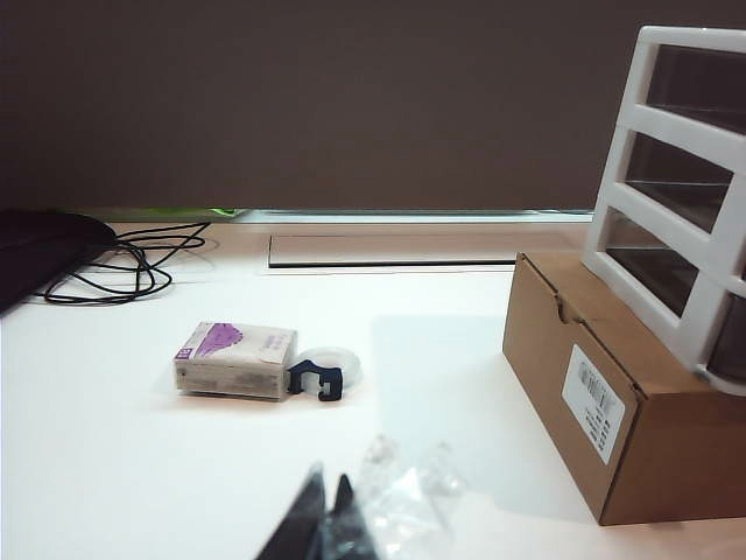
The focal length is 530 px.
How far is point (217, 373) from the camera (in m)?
0.377
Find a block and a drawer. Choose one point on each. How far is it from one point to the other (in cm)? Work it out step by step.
Block: pixel (234, 361), depth ~ 37.6 cm
Drawer: pixel (688, 198), depth ~ 31.4 cm
Difference in the image plane ~ 30.4 cm
Depth difference = 37.6 - 31.4 = 6.2 cm
Distance = sqrt(difference in the image plane**2 + depth difference**2) = sqrt(30.4**2 + 6.2**2) = 31.0 cm
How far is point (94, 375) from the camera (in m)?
0.402
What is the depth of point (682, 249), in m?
0.284
